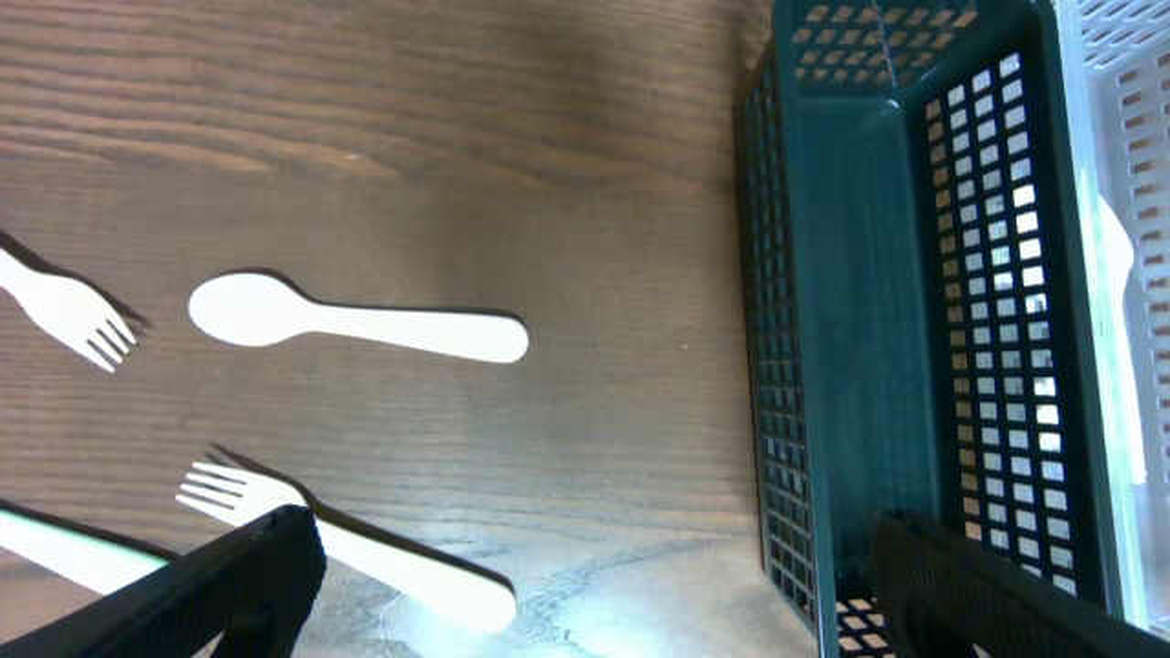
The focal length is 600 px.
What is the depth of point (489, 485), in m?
0.29
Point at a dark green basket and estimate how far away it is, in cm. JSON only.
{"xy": [927, 408], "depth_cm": 32.1}
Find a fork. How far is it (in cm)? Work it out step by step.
Location: (70, 311)
Opposite edges: (45, 330), (77, 281)
Size in the image = sqrt((77 - 45)^2 + (330 - 281)^2) = 59 px
Real size: about 2.7 cm
Distance = focal length * real size / size in the image = 600 * 2.7 / 59 = 27.5 cm
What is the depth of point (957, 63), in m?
0.29
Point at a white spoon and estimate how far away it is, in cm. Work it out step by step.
Location: (249, 311)
Opposite edges: (191, 299), (521, 354)
Size in the image = sqrt((521 - 191)^2 + (354 - 299)^2) = 335 px
Real size: about 15.9 cm
Distance = focal length * real size / size in the image = 600 * 15.9 / 335 = 28.5 cm
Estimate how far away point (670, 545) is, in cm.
30.2
